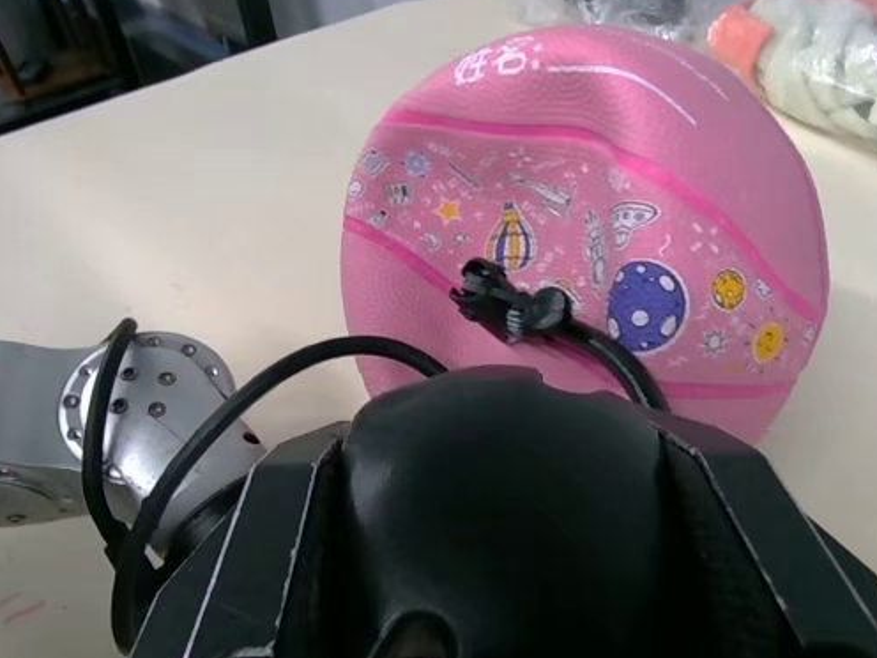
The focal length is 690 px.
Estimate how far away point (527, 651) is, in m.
0.062
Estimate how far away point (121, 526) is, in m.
0.220
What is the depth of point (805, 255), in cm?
20.0
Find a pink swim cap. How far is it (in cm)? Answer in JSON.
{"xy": [600, 161], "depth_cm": 22.0}
